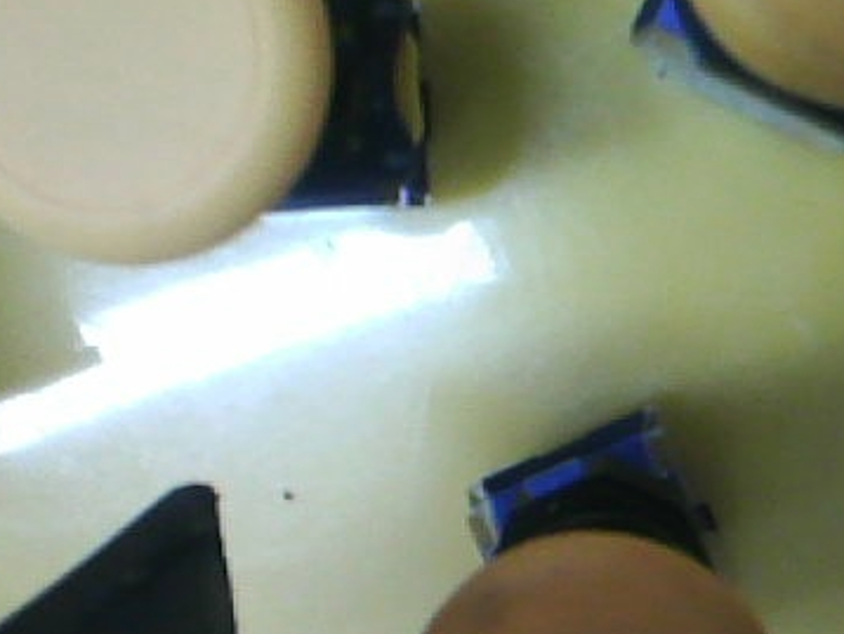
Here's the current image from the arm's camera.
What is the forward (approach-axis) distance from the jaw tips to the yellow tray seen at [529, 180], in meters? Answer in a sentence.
The gripper's remaining advance to be level with the yellow tray seen at [529, 180] is 0.078 meters.
